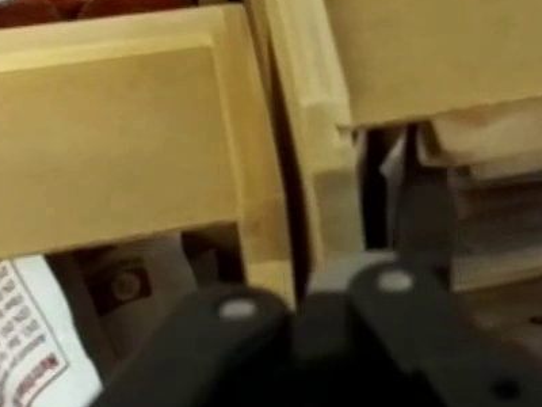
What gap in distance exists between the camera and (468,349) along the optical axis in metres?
0.102

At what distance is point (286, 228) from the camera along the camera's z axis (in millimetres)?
184

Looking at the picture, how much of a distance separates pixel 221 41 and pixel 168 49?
0.035ft

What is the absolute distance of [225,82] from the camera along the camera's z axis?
7.76 inches

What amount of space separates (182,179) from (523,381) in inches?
4.00

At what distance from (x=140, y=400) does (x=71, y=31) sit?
0.378 feet

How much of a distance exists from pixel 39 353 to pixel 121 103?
0.158 ft

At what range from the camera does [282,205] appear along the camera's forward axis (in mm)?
182

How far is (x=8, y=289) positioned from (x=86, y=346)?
0.019 meters

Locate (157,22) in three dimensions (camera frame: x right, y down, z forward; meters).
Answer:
(-0.022, -0.037, 0.204)

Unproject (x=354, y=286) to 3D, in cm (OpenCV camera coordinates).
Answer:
(1.0, 1.0, 12.4)

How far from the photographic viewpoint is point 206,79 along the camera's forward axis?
19.9 centimetres

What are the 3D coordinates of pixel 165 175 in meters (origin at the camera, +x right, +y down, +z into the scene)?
(-0.019, -0.005, 0.187)

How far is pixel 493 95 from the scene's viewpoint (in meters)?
0.160

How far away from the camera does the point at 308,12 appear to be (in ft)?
0.544

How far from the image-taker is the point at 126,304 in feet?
0.767

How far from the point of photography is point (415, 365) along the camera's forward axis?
0.100m
